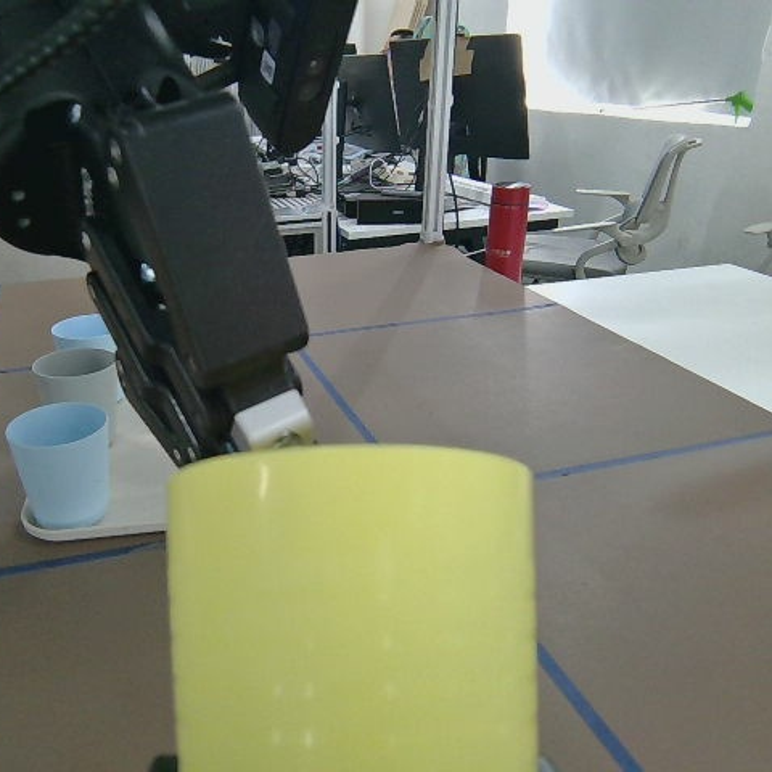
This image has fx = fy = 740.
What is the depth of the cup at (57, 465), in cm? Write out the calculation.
Real size ≈ 10.0 cm
Endpoints: (55, 404), (61, 528)
Apparent size = √((61 − 55)² + (528 − 404)²) = 124 px
Depth = focal length × real size ÷ apparent size = 740 × 10.0 ÷ 124 = 59.7 cm
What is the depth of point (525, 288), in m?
1.140
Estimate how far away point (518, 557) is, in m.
0.128
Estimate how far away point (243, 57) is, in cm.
25.9
